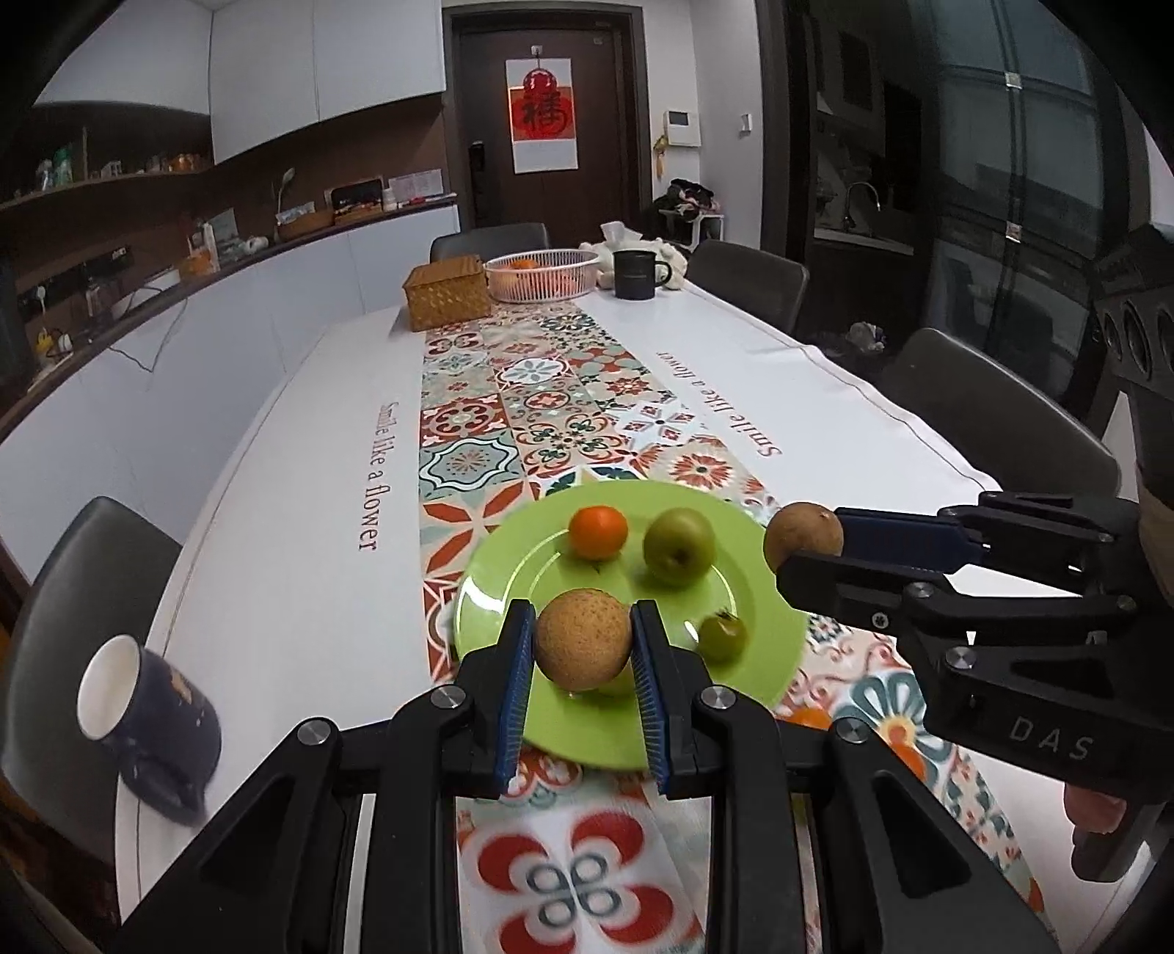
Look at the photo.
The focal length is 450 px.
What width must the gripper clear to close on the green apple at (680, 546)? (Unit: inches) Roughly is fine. 2 in or so.
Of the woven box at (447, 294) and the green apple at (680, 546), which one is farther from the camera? I think the woven box.
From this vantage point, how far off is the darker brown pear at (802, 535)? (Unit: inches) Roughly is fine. The depth is 5 in.
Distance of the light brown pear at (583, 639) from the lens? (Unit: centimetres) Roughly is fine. Roughly 11 cm from the viewpoint.
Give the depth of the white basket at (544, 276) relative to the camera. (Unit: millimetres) I'd estimate 812 mm.
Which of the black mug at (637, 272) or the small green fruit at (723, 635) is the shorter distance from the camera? The closer one is the small green fruit.
